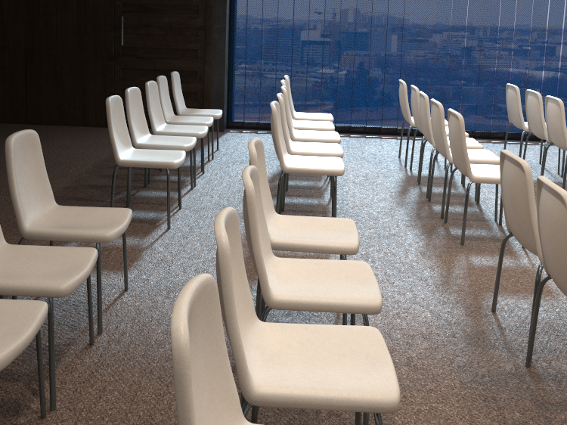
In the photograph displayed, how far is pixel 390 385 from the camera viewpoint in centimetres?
197

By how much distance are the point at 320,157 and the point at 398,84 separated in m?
4.08

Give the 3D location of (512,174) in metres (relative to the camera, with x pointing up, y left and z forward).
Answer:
(0.18, -1.06, 3.12)

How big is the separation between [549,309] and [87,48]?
671 centimetres

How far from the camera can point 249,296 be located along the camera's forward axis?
2.26 meters

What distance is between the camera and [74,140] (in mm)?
7773

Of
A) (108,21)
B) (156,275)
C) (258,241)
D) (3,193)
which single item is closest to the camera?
(258,241)

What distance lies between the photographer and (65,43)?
8.39 metres

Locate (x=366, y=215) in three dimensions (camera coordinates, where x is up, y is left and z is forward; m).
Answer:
(-0.01, -0.65, 5.26)

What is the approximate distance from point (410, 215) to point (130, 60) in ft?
15.8

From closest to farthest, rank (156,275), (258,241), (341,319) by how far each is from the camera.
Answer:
(258,241) < (341,319) < (156,275)

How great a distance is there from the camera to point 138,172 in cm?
632

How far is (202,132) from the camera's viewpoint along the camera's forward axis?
586 centimetres

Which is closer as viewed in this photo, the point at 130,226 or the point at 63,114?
the point at 130,226

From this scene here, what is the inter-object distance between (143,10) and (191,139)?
357 cm

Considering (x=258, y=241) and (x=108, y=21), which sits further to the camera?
(x=108, y=21)

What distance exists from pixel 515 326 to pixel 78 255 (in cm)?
216

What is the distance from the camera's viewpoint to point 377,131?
8.84 meters

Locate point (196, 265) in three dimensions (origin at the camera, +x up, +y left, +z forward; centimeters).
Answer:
(-31, 52, 409)

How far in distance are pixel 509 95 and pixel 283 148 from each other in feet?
10.5

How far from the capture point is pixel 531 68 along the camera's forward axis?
8517 mm

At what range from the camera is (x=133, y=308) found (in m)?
3.48

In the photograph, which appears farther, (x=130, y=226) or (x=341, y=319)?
(x=130, y=226)
